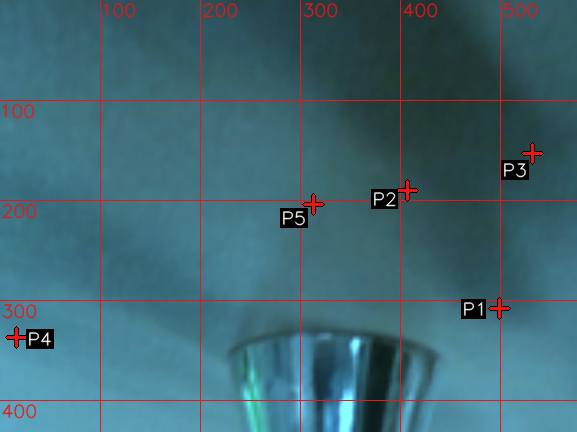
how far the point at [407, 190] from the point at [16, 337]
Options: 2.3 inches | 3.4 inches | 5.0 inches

3.4 inches

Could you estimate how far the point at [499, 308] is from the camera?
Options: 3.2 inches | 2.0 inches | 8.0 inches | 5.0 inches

5.0 inches

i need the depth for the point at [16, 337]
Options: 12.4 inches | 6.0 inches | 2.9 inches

6.0 inches

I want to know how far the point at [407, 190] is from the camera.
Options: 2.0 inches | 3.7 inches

3.7 inches

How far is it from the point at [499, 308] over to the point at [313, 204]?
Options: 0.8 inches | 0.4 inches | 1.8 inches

1.8 inches

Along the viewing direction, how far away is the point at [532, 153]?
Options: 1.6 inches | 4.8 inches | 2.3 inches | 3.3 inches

3.3 inches

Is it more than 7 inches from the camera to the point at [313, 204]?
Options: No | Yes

No

